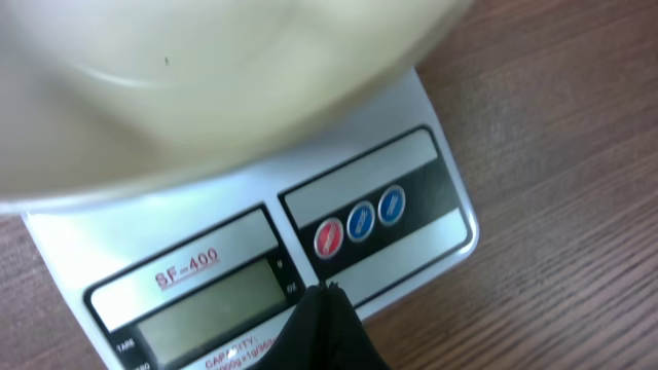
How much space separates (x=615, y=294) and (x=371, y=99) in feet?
0.572

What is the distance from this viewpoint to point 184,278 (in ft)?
0.389

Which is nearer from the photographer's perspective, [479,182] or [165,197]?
[165,197]

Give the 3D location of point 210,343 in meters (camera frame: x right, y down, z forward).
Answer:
(-0.044, 0.058, 0.122)

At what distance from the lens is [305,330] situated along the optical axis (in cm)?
6.8

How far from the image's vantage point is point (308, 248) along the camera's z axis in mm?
129

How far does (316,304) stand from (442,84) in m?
0.130

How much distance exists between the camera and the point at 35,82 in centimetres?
9.0

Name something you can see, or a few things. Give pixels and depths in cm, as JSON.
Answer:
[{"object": "buttons", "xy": [359, 222], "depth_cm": 13.3}, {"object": "display", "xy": [195, 315], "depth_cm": 12.0}, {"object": "scale", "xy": [442, 206], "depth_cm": 14.0}]

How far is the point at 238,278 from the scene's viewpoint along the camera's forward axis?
0.123m

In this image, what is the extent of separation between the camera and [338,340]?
0.064 meters

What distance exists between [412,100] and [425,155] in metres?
0.023

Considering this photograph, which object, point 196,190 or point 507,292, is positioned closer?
point 196,190

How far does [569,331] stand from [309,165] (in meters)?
0.163

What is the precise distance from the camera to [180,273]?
11.8cm

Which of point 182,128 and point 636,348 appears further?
point 636,348

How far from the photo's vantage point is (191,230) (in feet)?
0.387

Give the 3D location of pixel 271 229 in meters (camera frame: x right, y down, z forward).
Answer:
(-0.022, 0.016, 0.125)
